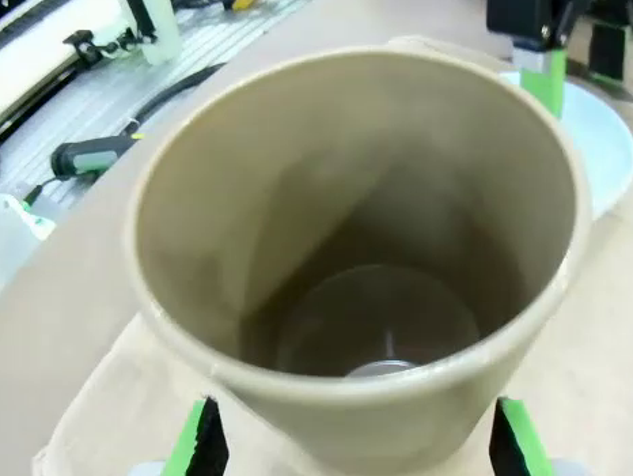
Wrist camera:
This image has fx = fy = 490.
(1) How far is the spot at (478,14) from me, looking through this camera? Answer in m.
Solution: 0.447 meters.
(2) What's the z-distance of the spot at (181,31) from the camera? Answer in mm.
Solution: 851 millimeters.
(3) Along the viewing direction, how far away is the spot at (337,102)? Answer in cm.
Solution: 12.7 centimeters.
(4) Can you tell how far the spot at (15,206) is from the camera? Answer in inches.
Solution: 19.2 inches.
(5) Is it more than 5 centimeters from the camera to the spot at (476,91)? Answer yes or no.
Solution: Yes.
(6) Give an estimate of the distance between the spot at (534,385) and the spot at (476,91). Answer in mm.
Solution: 157 millimeters.
